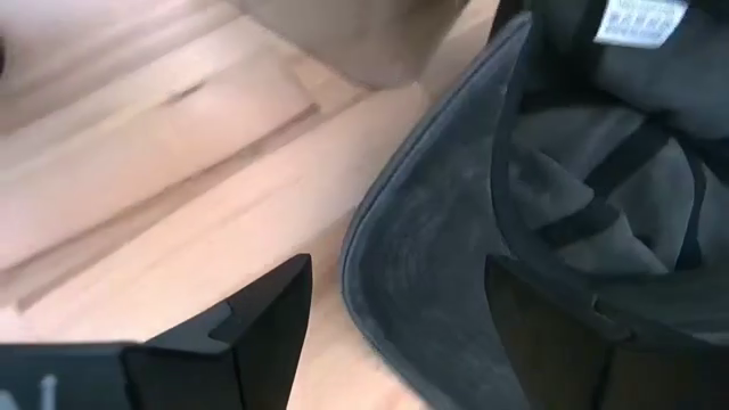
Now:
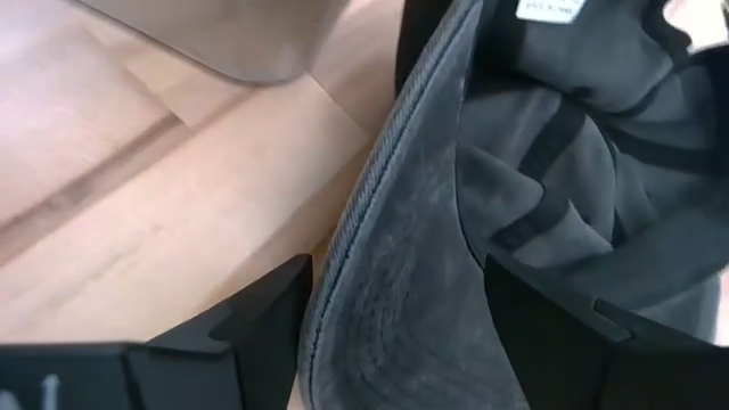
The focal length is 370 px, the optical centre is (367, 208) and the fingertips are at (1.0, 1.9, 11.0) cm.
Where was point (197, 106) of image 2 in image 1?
[332, 100]
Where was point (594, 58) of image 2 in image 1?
[680, 82]
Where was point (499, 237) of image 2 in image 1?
[545, 231]
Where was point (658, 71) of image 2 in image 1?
out of view
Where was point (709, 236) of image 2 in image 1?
out of view
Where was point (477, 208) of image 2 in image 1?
[527, 201]
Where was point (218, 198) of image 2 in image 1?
[336, 165]
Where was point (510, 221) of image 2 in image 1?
[555, 219]
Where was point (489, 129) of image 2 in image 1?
[560, 137]
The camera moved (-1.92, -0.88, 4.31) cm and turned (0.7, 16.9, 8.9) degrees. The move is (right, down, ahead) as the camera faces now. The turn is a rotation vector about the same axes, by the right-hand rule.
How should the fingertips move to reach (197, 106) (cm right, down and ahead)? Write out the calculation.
Match in image 1: (332, 100)
Lens distortion: small
Corrected for the turn = (332, 100) rotated by (-0.7, -16.9, -8.9) degrees = (198, 112)
Parallax in y = 112 − 106 = 6 px, too small to triangulate
Depth by eye ≈ 13.3 cm
Right of the camera = (x − centre x) × depth ÷ focal length = (197 − 367) × 13.3 ÷ 370 = -6.1 cm
Down from the camera = (y − centre y) × depth ÷ focal length = (106 − 208) × 13.3 ÷ 370 = -3.7 cm
From the fingertips = (right, down, depth) − fingertips = (-6.1, -3.7, 13.3) − (1.0, 1.9, 11.0) = (-7.1, -5.6, 2.3) cm
Would closing now pinch that exact spot? no
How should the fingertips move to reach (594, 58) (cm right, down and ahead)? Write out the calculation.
Match in image 1: (680, 82)
Lens distortion: small
Corrected for the turn = (680, 82) rotated by (-0.7, -16.9, -8.9) degrees = (508, 76)
Parallax in x = 508 − 594 = -86 px
Pixels from centre = 508 − 367 = 141 px
Depth = (focal length × move right − pixels from centre × move ahead) ÷ parallax = (370 × (-1.92) − 141 × 4.31) ÷ (-86) = (-710.4 − 607.71) ÷ (-86) = -1318.11 ÷ (-86) = 15.3 cm
Right of the camera = (x − centre x) × depth ÷ focal length = (594 − 367) × 15.3 ÷ 370 = 9.4 cm
Down from the camera = (y − centre y) × depth ÷ focal length = (58 − 208) × 15.3 ÷ 370 = -6.2 cm
From the fingertips = (right, down, depth) − fingertips = (9.4, -6.2, 15.3) − (1.0, 1.9, 11.0) = (8.4, -8.1, 4.3) cm
Would closing now pinch that exact spot? no
